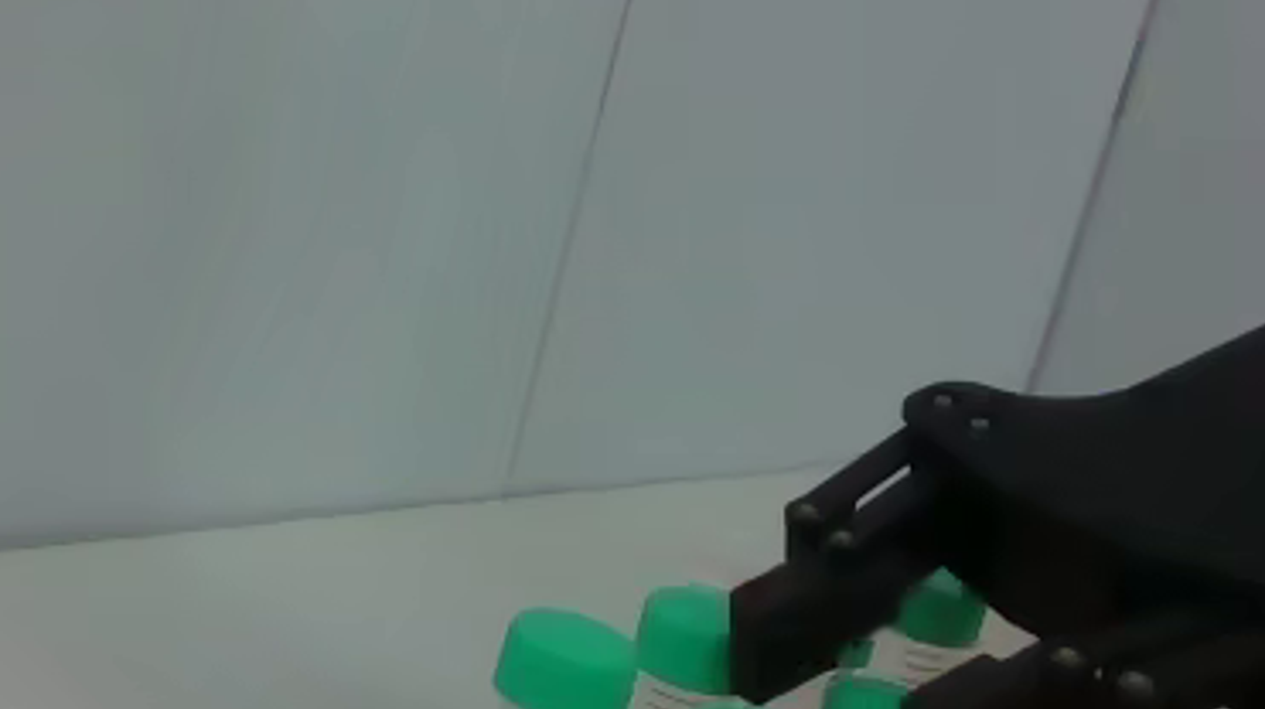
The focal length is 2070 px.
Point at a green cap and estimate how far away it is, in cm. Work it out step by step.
Position in the image: (560, 659)
Endpoints: (505, 648), (631, 690)
Apparent size = √((631 - 505)² + (690 - 648)²) = 133 px
Actual size ≈ 2.0 cm
Distance from the camera = focal length × actual size / apparent size = 2070 × 2.0 / 133 = 31.1 cm
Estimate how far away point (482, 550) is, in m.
0.71
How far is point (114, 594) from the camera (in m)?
0.60
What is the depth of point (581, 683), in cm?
31.0
